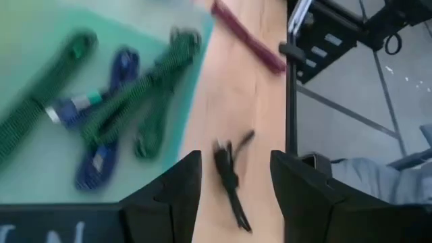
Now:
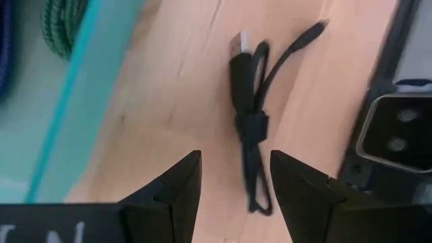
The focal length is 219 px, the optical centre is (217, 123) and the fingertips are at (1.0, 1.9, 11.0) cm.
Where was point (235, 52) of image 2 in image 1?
[216, 149]
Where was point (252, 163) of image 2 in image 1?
[233, 200]
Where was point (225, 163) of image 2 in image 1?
[218, 205]
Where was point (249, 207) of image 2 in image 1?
[238, 224]
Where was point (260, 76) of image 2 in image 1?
[230, 156]
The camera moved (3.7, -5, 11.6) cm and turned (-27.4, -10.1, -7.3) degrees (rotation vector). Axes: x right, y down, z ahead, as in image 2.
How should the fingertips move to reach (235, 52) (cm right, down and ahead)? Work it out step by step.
Same point in image 1: (216, 149)
Lens distortion: small
Without the rotation = (216, 149) rotated by (27.4, 10.1, 7.3) degrees = (260, 42)
Parallax in x = 260 - 235 = 25 px
Pixels from centre = 260 - 217 = 43 px
Depth = (focal length * move right - pixels from centre * move ahead) / parallax = (219 * 3.7 - 43 * 11.6) / 25 = (810.3 - 498.8) / 25 = 311.5 / 25 = 12.5 cm
Right of the camera = (x - centre x) * depth / focal length = (235 - 217) * 12.5 / 219 = 1.0 cm
Down from the camera = (y - centre y) * depth / focal length = (52 - 123) * 12.5 / 219 = -4.1 cm
Offset = (right, down, depth) - fingertips = (1.0, -4.1, 12.5) - (1.0, 1.9, 11.0) = (0.0, -6.0, 1.5) cm
If I closed now, would that point be between the fingertips? no
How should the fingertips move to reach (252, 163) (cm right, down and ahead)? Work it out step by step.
Same point in image 1: (233, 200)
Lens distortion: small
Without the rotation = (233, 200) rotated by (27.4, 10.1, 7.3) degrees = (268, 97)
Parallax in y = 97 - 163 = -66 px
Pixels from centre = 97 - 123 = -26 px
Depth = (focal length * move down - pixels from centre * move ahead) / parallax = (219 * (-5) - (-26) * 11.6) / (-66) = (-1095 - (-301.6)) / (-66) = -793.4 / (-66) = 12.0 cm
Right of the camera = (x - centre x) * depth / focal length = (252 - 217) * 12.0 / 219 = 1.9 cm
Down from the camera = (y - centre y) * depth / focal length = (163 - 123) * 12.0 / 219 = 2.2 cm
Offset = (right, down, depth) - fingertips = (1.9, 2.2, 12.0) - (1.0, 1.9, 11.0) = (0.9, 0.3, 1.0) cm
If I closed now, would that point be between the fingertips? maybe
